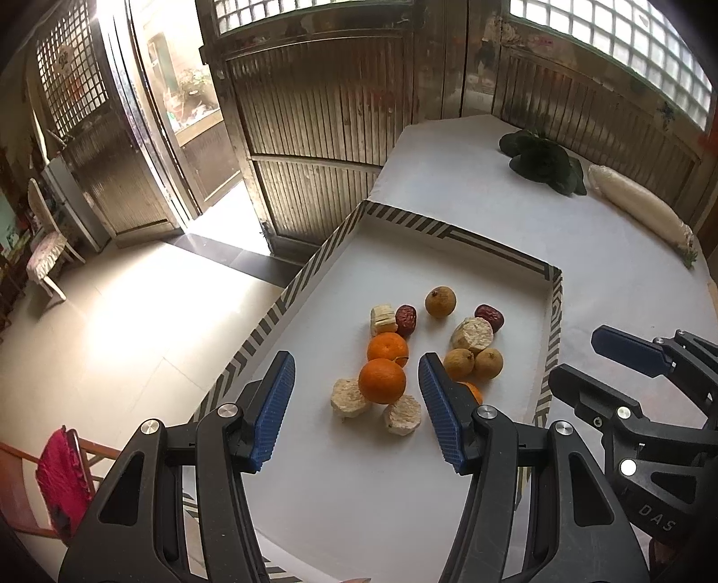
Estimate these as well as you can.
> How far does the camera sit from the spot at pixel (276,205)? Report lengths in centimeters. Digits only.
112
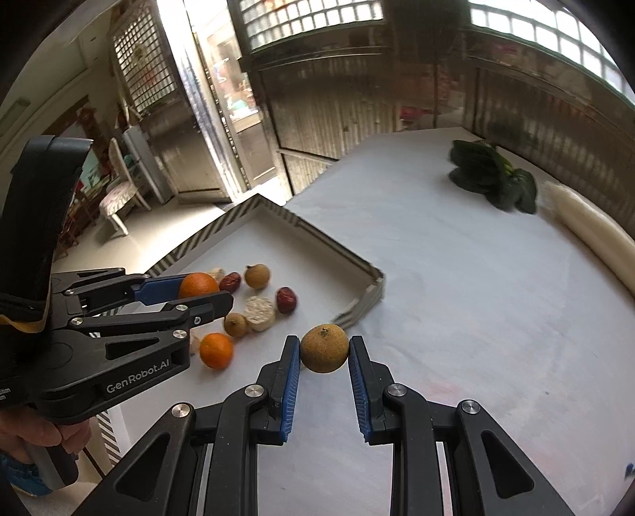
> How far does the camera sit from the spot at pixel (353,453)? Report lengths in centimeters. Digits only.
15
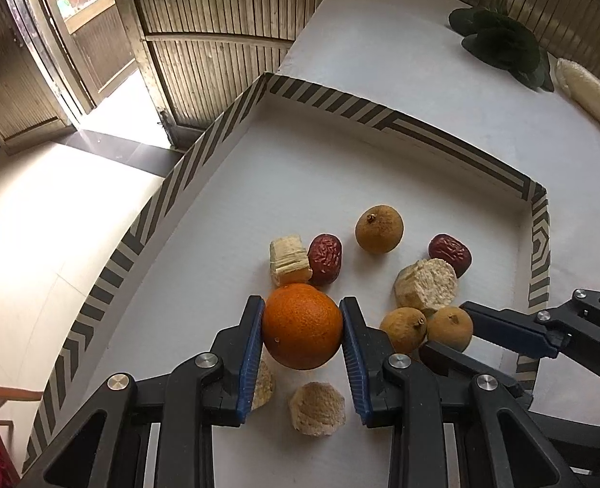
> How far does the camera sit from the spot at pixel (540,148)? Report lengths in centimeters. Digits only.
22
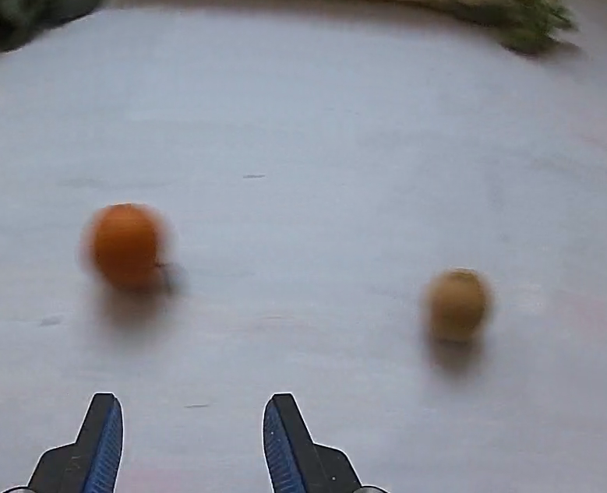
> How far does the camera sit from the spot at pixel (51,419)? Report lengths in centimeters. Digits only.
14
